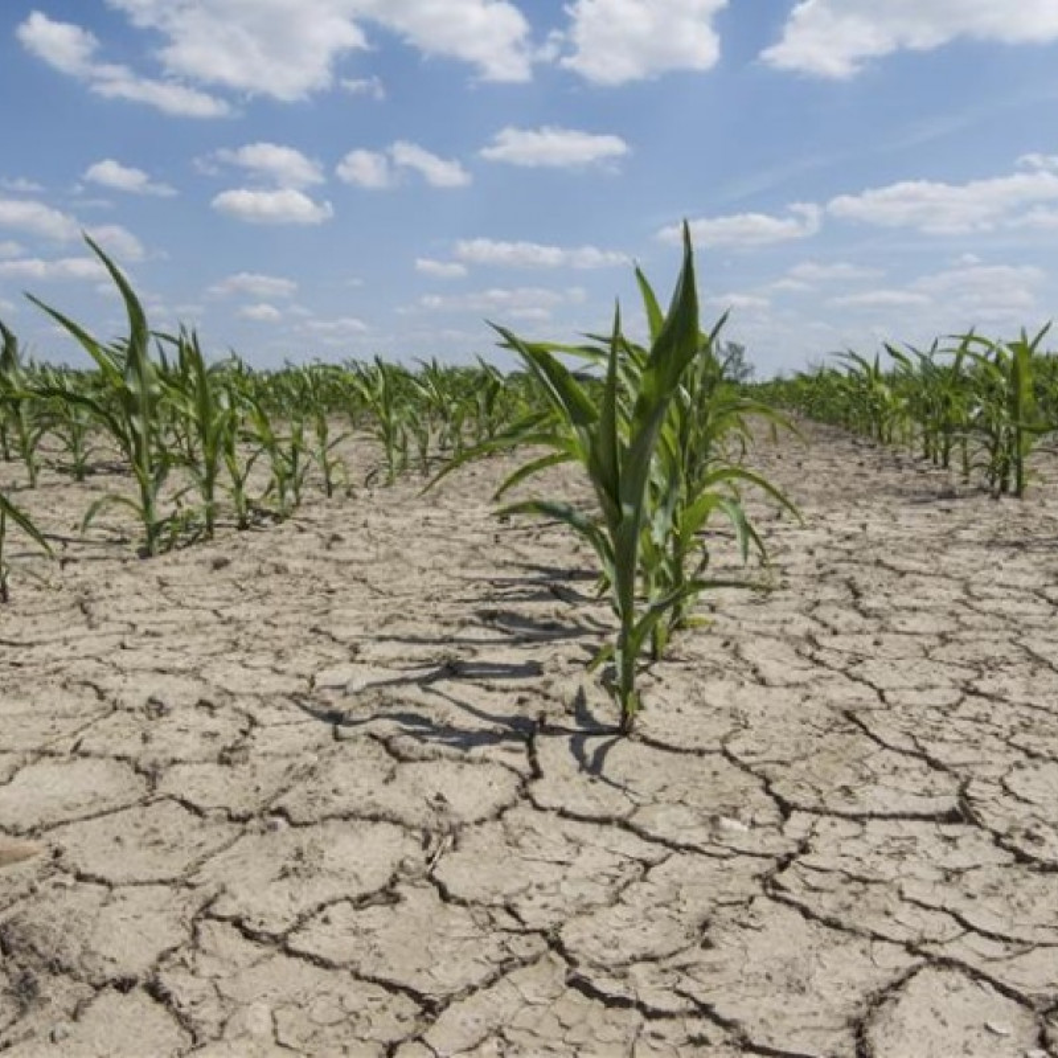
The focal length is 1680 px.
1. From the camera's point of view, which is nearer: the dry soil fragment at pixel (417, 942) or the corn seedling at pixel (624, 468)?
The dry soil fragment
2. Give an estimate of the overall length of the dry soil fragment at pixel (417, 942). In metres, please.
Roughly 0.137 metres
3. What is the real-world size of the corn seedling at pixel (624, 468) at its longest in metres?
Roughly 0.350 metres
